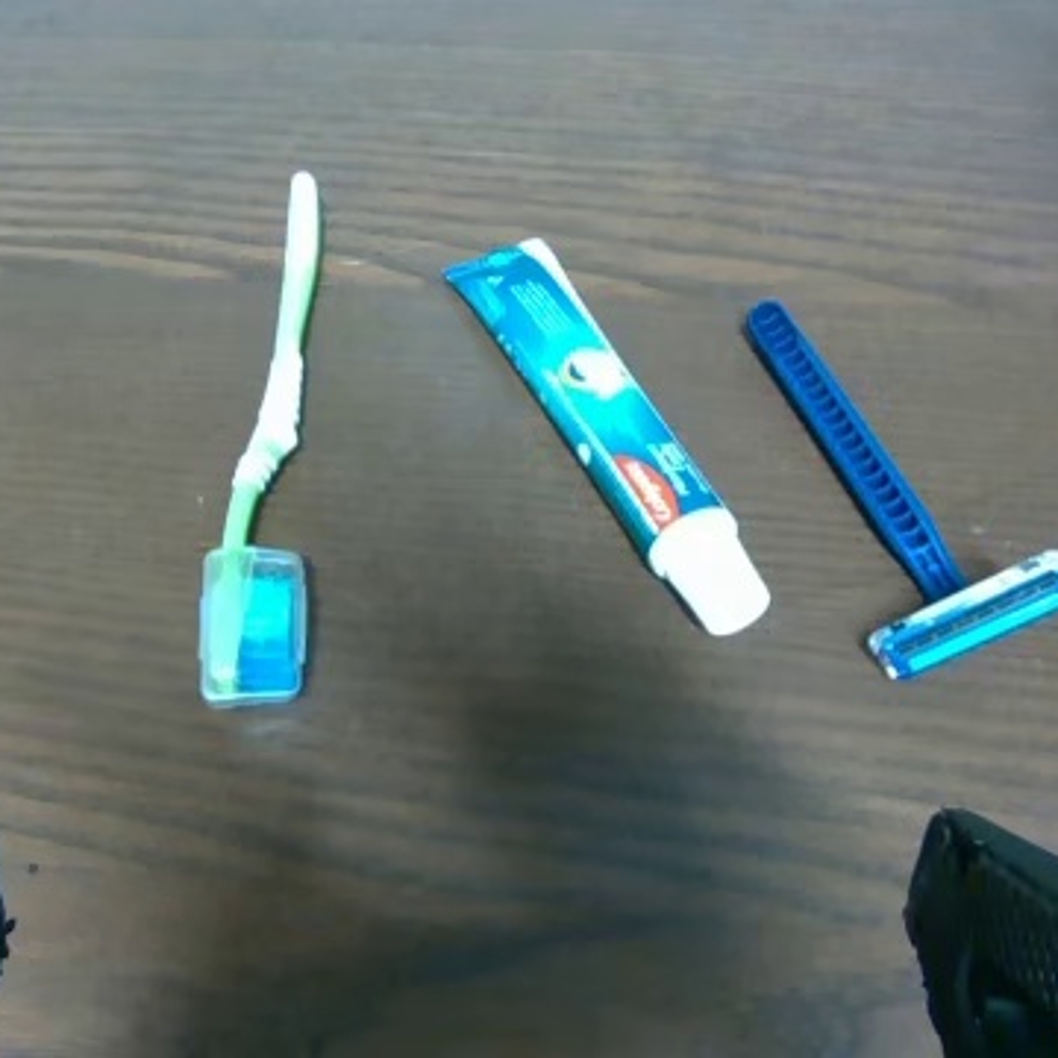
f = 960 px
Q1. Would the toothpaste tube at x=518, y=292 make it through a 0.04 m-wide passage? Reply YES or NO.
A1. YES

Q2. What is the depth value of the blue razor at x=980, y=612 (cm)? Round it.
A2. Roughly 21 cm.

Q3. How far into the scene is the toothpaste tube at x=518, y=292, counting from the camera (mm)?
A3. 269 mm, roughly.

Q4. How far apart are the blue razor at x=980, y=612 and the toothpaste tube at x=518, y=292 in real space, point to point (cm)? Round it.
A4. Best guess: 14 cm.

